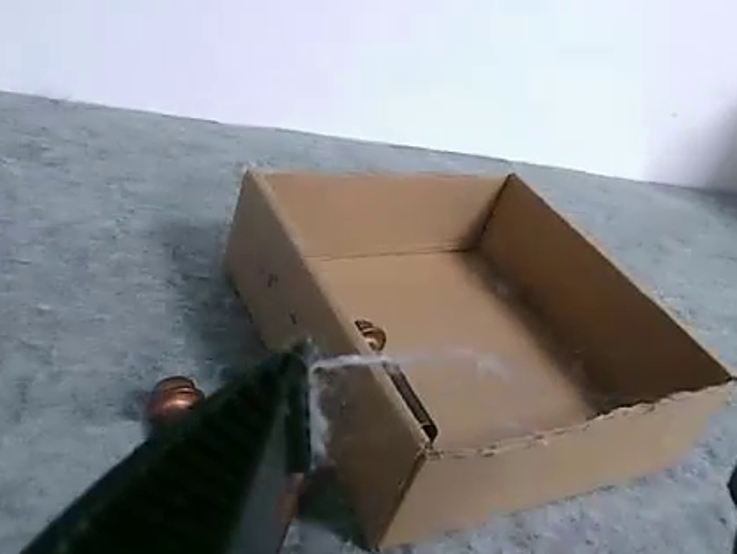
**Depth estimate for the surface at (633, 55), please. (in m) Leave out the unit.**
0.546

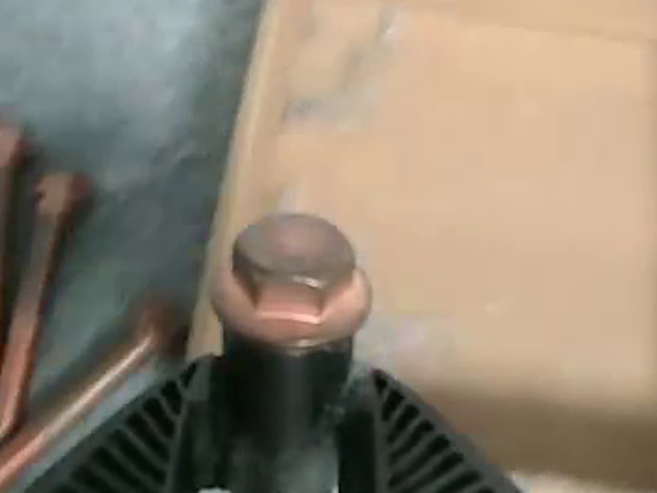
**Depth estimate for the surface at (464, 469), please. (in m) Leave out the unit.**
0.102

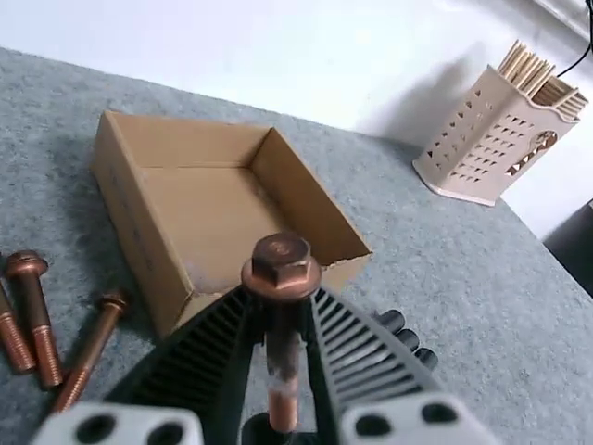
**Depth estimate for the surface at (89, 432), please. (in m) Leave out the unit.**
0.073

